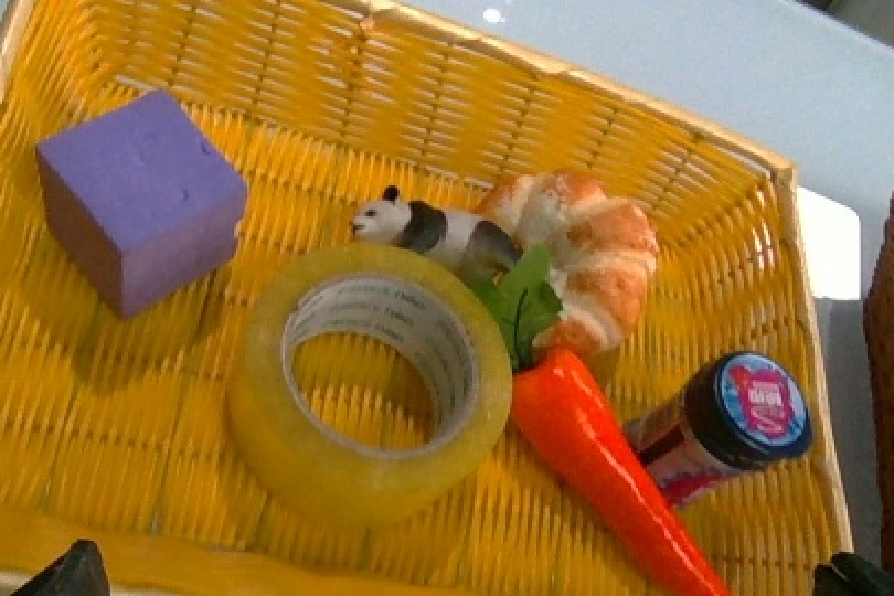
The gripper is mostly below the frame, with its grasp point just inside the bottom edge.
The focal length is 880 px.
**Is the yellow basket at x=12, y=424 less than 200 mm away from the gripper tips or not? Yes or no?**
No.

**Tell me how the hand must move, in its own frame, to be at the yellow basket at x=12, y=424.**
148 mm to the left, 112 mm down and 212 mm forward.

